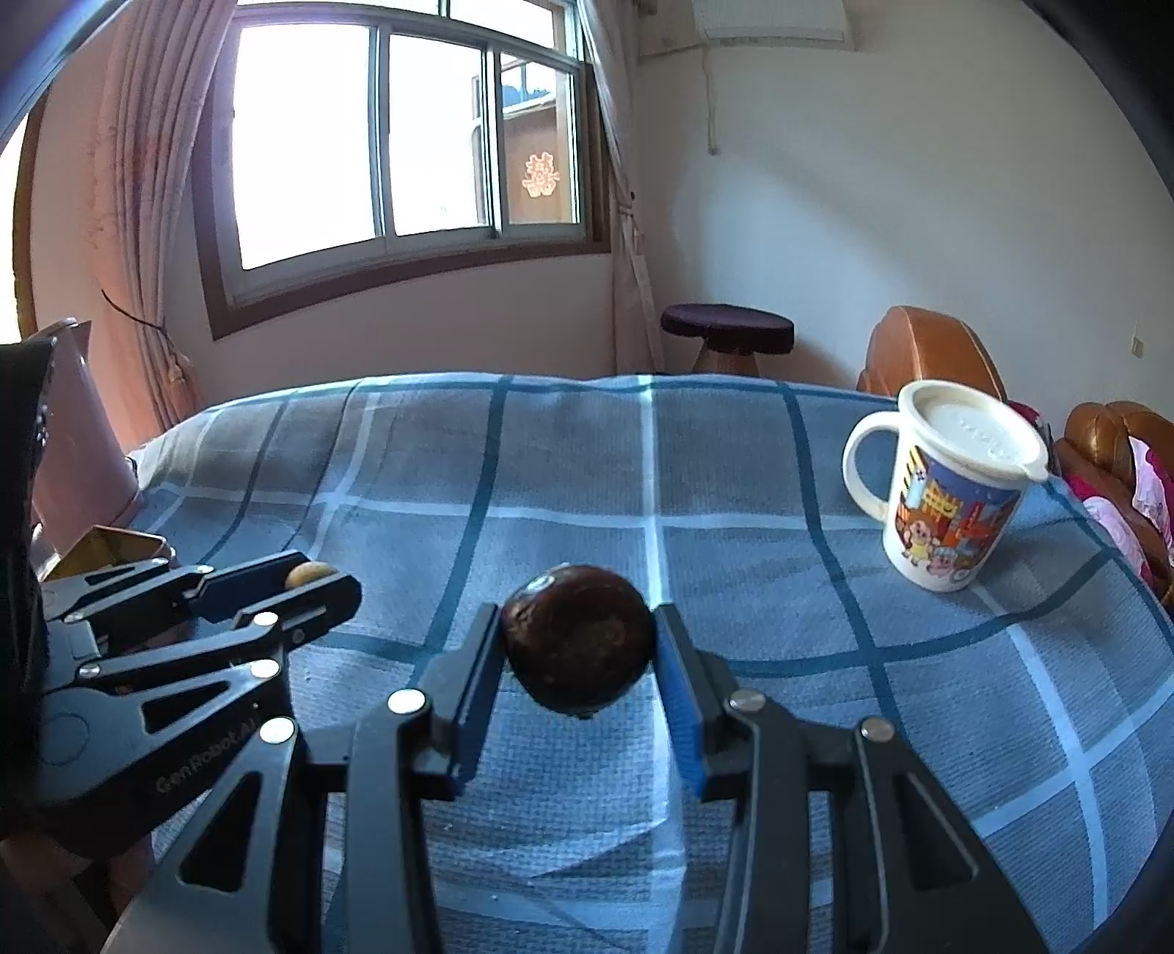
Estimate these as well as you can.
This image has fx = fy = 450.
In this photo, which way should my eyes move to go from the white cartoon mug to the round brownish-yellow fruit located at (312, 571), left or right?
Left
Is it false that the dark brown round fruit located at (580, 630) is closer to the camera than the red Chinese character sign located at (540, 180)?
No
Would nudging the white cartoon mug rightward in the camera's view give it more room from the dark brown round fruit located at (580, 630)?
Yes
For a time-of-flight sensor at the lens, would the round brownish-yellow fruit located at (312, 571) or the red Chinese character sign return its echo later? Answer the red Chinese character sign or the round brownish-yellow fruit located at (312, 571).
The red Chinese character sign
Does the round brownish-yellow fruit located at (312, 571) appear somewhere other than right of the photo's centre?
Yes
